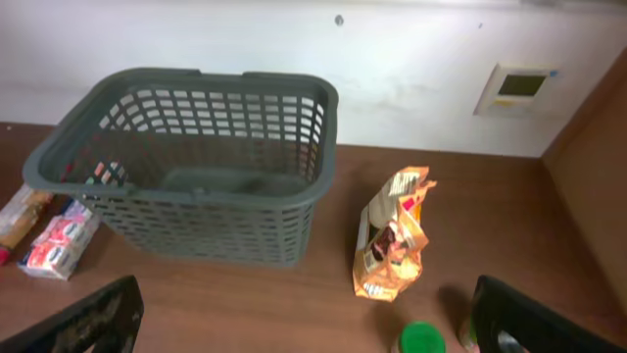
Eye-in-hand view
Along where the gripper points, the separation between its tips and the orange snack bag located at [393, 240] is 343mm.
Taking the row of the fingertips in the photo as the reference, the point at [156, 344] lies below it.
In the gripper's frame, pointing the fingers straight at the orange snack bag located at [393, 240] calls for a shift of 128mm to the right and 231mm down.
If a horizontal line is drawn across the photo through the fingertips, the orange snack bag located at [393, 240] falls above it.
